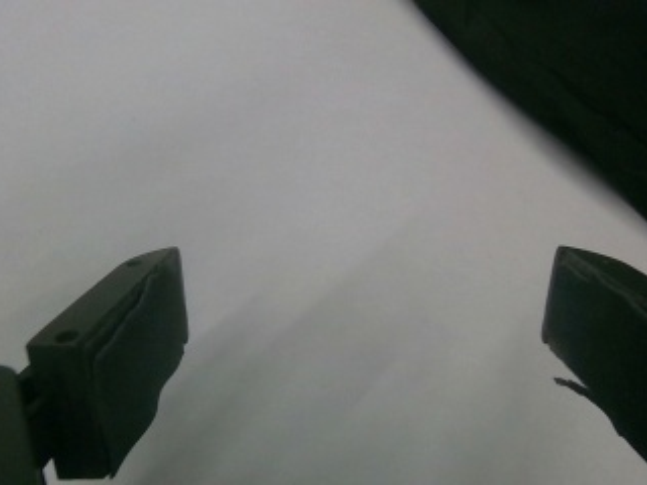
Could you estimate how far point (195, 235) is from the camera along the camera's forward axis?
0.136 meters

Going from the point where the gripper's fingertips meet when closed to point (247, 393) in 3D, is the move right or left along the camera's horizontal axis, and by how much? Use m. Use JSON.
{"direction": "left", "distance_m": 0.029}

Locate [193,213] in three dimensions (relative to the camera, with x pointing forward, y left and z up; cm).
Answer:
(13.9, 4.2, 0.9)

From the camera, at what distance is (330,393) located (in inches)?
4.67

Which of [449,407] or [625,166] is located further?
[625,166]

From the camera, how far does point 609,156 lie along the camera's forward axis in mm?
189

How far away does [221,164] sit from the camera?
0.496ft

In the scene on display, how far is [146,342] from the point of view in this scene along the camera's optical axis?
7.7 cm

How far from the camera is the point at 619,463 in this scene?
123 mm

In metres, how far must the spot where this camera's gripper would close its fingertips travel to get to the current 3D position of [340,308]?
0.024

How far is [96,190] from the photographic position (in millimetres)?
137

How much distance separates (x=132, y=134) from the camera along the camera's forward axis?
151 mm

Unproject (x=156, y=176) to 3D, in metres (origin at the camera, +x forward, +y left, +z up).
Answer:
(0.144, 0.055, 0.022)

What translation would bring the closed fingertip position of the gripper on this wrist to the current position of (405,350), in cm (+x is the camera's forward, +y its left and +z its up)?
(1.6, -1.5, -2.5)

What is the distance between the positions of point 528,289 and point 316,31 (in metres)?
0.143

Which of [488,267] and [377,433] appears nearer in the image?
[377,433]

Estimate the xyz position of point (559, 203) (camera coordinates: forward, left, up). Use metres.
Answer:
(0.172, -0.092, 0.015)

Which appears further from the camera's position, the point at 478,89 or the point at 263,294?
the point at 478,89

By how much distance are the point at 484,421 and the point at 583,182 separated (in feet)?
0.371

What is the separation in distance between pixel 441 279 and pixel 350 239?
3.3 cm

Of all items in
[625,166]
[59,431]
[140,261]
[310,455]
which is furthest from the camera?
[625,166]

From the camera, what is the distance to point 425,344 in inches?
5.16

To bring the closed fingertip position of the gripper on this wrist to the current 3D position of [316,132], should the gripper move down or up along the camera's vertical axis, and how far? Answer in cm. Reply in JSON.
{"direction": "up", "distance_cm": 4.8}

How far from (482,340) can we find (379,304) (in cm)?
3.4

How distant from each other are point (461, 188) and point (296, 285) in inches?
3.02

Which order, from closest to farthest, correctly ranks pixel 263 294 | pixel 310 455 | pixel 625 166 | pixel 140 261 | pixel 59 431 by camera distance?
pixel 59 431 < pixel 140 261 < pixel 310 455 < pixel 263 294 < pixel 625 166
